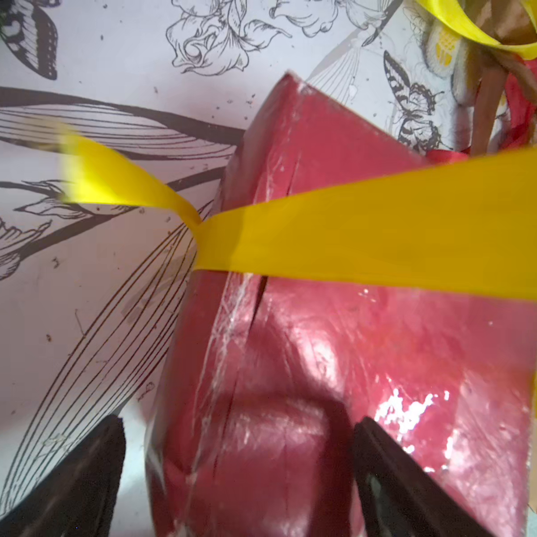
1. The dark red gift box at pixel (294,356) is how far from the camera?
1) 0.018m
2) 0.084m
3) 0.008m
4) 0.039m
2)
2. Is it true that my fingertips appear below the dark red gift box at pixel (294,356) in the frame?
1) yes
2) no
1)
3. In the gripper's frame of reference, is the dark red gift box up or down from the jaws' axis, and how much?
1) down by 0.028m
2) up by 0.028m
2)
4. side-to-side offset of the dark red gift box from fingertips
right by 0.015m
